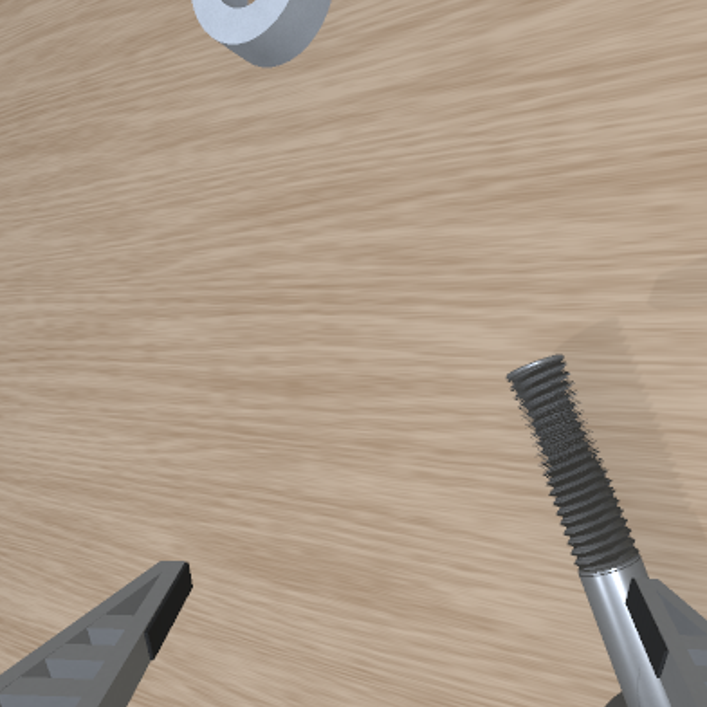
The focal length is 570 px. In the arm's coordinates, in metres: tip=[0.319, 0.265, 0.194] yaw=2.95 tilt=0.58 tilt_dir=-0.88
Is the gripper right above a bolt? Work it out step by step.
Bolt: at (606, 578)
Going straight down, the gripper lands at: (541, 490)
Error right in the image ≈ 0.028 m
Error up in the image ≈ -0.017 m
Image right, in the arm's axes = (cos(yaw), sin(yaw)) = (cos(2.95), sin(2.95)) = (-0.982, 0.190)
Image up, in the arm's axes = (-sin(yaw), cos(yaw)) = (-0.190, -0.982)
Move = error right × image right + error up × image up = 0.028 × (-0.982, 0.190) + (-0.017) × (-0.190, -0.982) = (-0.024, 0.022) m
New position = tip + move = (0.319, 0.265) + (-0.024, 0.022) = (0.295, 0.287) m
Length of the move = √((-0.024)² + 0.022²) = 0.033 m
Lined up (within 0.02 m)? 0.033 ≥ 0.02, so no
